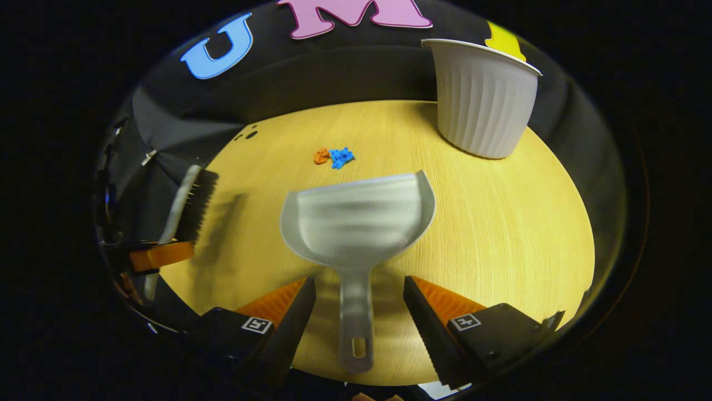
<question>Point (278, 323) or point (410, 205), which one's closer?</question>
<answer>point (278, 323)</answer>
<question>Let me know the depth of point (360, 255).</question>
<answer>205 millimetres</answer>
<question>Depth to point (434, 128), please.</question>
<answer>348 millimetres</answer>
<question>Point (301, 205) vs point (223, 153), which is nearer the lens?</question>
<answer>point (301, 205)</answer>
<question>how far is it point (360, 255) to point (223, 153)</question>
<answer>603 millimetres</answer>
